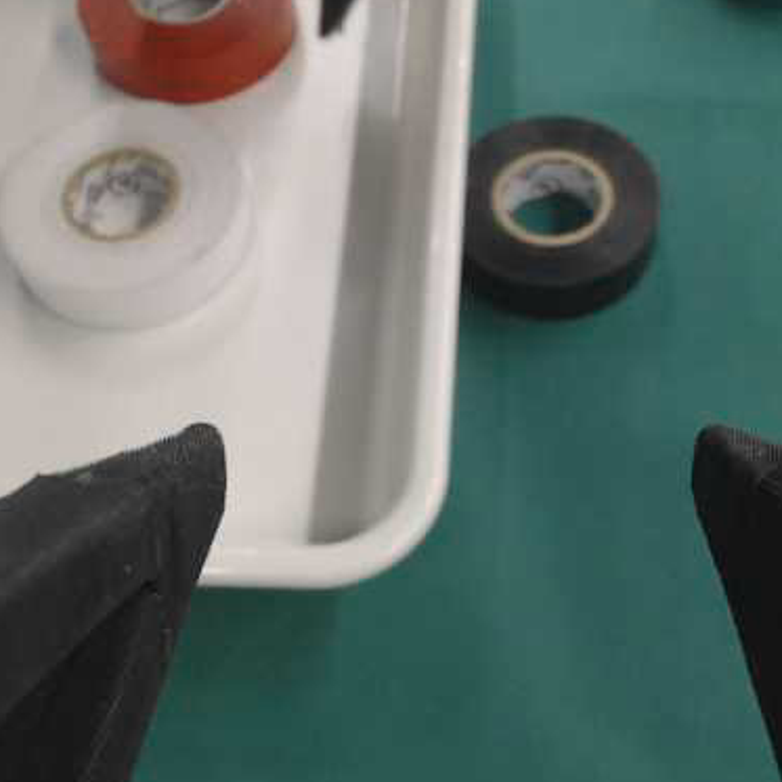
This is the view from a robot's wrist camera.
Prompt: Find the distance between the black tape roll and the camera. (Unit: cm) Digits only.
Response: 40.0

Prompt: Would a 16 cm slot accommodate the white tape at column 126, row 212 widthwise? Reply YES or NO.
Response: YES.

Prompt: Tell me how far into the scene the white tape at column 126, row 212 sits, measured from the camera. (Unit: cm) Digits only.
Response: 43.0

